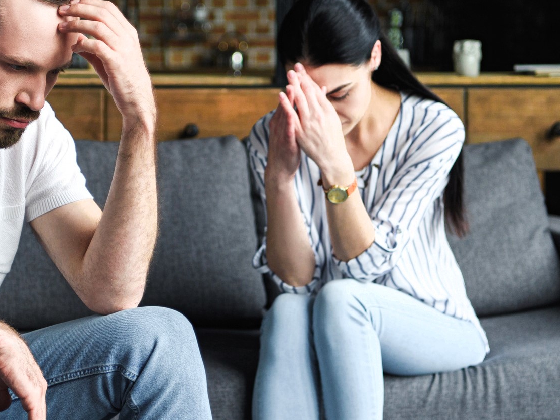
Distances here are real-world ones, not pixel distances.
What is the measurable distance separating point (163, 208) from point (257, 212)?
248 millimetres

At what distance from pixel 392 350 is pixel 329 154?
1.21ft

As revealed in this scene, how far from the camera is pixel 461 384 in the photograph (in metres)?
1.67

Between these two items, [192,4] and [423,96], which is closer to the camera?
[423,96]

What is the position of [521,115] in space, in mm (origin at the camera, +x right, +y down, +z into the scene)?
(674, -266, 2556)

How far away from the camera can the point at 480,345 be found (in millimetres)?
1718

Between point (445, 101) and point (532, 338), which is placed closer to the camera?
point (532, 338)

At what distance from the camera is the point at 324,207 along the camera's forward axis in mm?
1764

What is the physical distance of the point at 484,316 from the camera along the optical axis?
2111 millimetres

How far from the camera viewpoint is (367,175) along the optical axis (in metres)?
1.80

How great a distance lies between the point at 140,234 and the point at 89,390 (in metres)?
0.23

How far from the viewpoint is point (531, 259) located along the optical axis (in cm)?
211

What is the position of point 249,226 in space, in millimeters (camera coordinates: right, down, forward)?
(-69, 38, 1986)

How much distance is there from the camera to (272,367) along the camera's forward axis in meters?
1.54

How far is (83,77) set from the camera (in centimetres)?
249

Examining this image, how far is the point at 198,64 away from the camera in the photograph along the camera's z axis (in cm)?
515

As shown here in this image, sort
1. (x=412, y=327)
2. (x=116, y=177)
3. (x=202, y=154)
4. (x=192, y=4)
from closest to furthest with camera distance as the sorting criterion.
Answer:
(x=116, y=177) < (x=412, y=327) < (x=202, y=154) < (x=192, y=4)

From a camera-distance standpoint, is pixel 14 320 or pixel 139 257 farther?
pixel 14 320

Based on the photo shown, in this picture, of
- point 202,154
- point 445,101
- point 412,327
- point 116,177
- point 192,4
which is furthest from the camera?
point 192,4

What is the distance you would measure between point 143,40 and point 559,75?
3040mm

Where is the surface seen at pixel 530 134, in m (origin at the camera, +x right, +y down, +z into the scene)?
(0.70, -0.21, 2.56)

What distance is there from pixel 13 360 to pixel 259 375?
1.86ft

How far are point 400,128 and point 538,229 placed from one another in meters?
0.54
